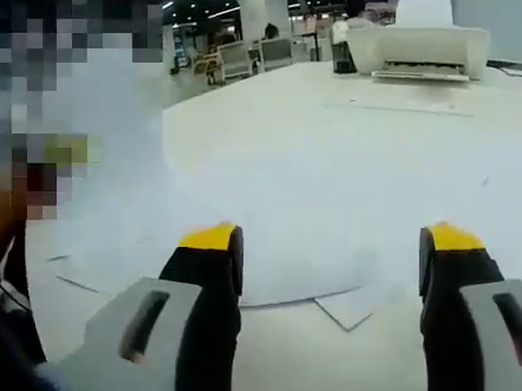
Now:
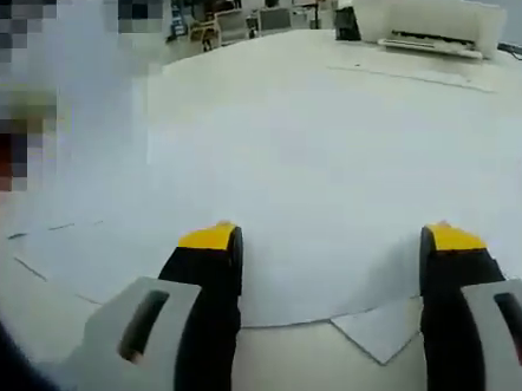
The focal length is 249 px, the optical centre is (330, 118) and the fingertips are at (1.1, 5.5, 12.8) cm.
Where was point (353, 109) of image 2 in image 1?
[346, 144]
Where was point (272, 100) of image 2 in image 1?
[277, 140]
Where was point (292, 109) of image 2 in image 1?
[294, 147]
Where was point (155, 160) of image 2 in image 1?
[177, 190]
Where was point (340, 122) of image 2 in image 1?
[335, 156]
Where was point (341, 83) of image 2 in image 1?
[337, 119]
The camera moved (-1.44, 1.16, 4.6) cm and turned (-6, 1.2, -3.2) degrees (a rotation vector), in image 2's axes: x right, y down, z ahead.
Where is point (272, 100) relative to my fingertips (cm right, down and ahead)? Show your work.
In image 1: (277, 140)
Lens distortion: small
Without the rotation = (277, 140) rotated by (6, -1.2, 3.2) degrees = (271, 111)
Shift in y = 111 - 100 = 11 px
Pixels from centre = 111 - 118 = -7 px
Depth = (focal length * move down - pixels from centre * move ahead) / shift = (249 * 1.16 - (-7) * 4.6) / 11 = (288.84 - (-32.2)) / 11 = 321.04 / 11 = 29.2 cm
Right of the camera ~ -7.0 cm
Down from the camera ~ -2.1 cm
Offset = (right, down, depth) - fingertips = (-7.0, -2.1, 29.2) - (1.1, 5.5, 12.8) = (-8.1, -7.6, 16.4) cm
If I closed now, would that point be between the fingertips? no
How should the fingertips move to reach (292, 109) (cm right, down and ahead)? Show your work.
In image 1: (294, 147)
Lens distortion: small
Without the rotation = (294, 147) rotated by (6, -1.2, 3.2) degrees = (288, 119)
Shift in y = 119 - 109 = 10 px
Pixels from centre = 119 - 118 = 1 px
Depth = (focal length * move down - pixels from centre * move ahead) / shift = (249 * 1.16 - 1 * 4.6) / 10 = (288.84 - 4.6) / 10 = 284.24 / 10 = 28.4 cm
Right of the camera = (x - centre x) * depth / focal length = (292 - 330) * 28.4 / 249 = -4.3 cm
Down from the camera = (y - centre y) * depth / focal length = (109 - 118) * 28.4 / 249 = -1.0 cm
Offset = (right, down, depth) - fingertips = (-4.3, -1.0, 28.4) - (1.1, 5.5, 12.8) = (-5.4, -6.5, 15.6) cm
If I closed now, would that point be between the fingertips? no
